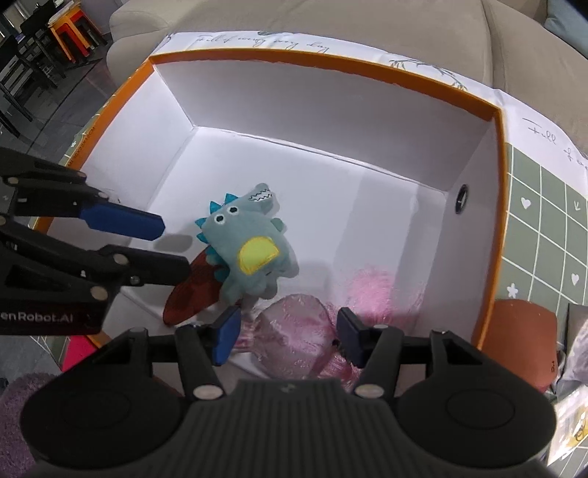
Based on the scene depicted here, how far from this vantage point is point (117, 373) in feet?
0.197

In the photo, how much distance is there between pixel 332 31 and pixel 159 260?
1.362ft

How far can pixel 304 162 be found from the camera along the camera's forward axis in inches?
9.54

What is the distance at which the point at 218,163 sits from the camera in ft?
0.860

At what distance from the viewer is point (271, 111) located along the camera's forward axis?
0.696 ft

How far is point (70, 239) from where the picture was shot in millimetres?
175

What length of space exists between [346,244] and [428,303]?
3.13 inches

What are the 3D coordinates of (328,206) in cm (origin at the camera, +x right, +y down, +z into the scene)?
(3.2, -3.5, 22.8)

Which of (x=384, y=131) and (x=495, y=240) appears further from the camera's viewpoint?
(x=384, y=131)

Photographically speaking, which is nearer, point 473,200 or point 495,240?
point 495,240

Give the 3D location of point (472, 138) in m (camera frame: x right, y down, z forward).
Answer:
(0.117, -0.070, 0.138)

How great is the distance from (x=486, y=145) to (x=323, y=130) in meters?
0.128

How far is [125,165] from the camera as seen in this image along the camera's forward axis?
0.216 metres

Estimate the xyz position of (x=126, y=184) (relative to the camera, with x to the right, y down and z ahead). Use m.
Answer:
(-0.155, -0.060, 0.225)

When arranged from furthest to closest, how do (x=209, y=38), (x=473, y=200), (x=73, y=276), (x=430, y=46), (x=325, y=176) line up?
(x=209, y=38), (x=430, y=46), (x=325, y=176), (x=473, y=200), (x=73, y=276)

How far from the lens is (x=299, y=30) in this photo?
338mm

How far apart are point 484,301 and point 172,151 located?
0.298m

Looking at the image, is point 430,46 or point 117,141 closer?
point 117,141

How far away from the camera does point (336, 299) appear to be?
20.6cm

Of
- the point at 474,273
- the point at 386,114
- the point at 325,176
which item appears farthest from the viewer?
the point at 325,176

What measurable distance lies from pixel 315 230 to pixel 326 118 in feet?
0.298

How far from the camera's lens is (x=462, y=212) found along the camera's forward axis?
0.511 feet

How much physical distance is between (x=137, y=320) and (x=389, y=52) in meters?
0.451
